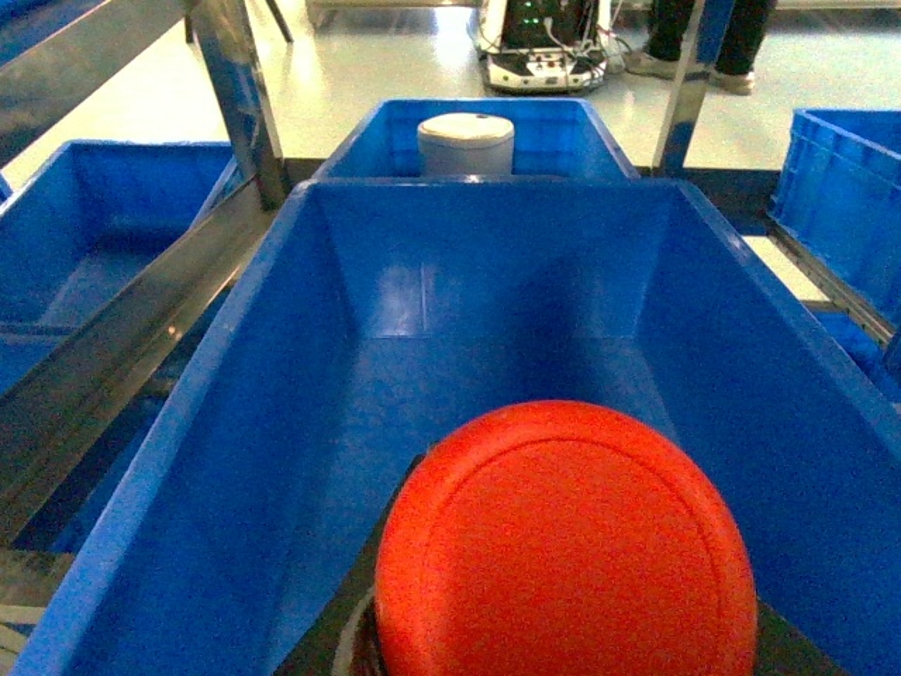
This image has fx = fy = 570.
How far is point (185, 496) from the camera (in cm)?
25.7
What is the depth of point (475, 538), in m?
0.062
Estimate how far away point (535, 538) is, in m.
0.061
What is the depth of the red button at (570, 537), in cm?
6.5
